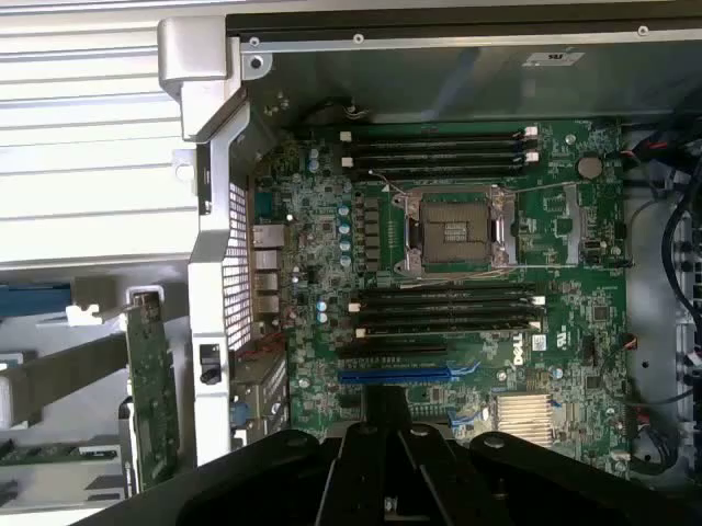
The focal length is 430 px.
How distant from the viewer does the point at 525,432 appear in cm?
35.5

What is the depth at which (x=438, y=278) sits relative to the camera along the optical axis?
0.353 m

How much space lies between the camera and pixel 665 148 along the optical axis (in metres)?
0.351

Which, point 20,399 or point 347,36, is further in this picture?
point 20,399

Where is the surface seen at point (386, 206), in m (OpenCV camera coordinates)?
(0.030, -0.050, 0.355)

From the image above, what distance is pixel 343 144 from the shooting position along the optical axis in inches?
13.54

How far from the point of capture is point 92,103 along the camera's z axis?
37.2cm

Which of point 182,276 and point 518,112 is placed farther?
point 182,276

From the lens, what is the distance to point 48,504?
1.212 ft

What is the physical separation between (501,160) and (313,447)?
1.022 ft

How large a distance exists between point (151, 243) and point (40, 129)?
140mm

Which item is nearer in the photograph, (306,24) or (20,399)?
(306,24)

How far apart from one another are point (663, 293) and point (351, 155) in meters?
0.288

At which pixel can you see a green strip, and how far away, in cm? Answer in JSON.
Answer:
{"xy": [150, 393], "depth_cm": 31.7}

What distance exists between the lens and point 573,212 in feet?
1.153

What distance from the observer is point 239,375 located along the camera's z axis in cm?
25.9

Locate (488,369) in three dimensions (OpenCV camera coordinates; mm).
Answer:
(115, 84, 357)

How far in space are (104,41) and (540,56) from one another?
13.95 inches
